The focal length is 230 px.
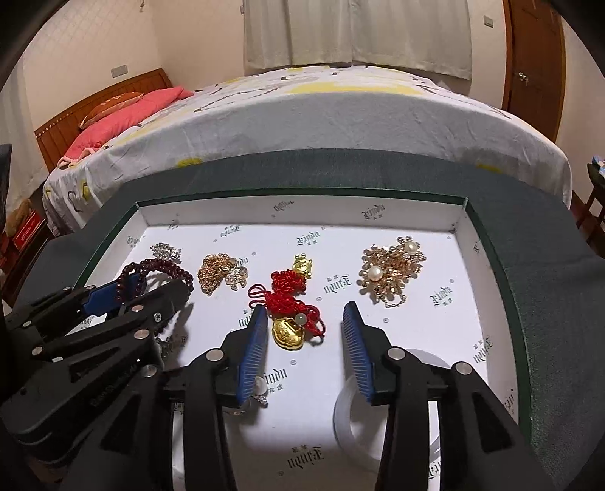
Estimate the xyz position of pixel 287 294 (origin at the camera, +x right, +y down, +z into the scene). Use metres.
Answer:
(-0.011, 0.026, 0.143)

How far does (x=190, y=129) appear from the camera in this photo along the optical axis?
0.38 metres

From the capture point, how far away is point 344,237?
0.586ft

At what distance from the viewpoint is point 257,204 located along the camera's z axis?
18.8 centimetres

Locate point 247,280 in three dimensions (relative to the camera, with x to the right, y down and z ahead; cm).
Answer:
(-4.1, 1.9, 16.1)

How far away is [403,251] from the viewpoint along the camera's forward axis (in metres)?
0.14

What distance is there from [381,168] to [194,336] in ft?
0.93

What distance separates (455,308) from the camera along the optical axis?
126 millimetres

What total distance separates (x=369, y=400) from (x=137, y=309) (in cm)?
10.8

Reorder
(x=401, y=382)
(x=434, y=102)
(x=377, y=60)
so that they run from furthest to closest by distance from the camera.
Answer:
(x=377, y=60), (x=434, y=102), (x=401, y=382)

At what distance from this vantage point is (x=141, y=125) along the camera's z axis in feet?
2.13

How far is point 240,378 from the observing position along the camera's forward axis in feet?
0.23

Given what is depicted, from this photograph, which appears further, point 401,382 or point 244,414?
point 244,414

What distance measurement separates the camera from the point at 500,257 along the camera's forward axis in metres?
0.11

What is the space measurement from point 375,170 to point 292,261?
19.1 centimetres

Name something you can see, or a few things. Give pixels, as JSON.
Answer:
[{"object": "white ring", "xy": [359, 416]}]

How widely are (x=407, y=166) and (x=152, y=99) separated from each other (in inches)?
57.32

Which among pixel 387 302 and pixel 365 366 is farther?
pixel 387 302
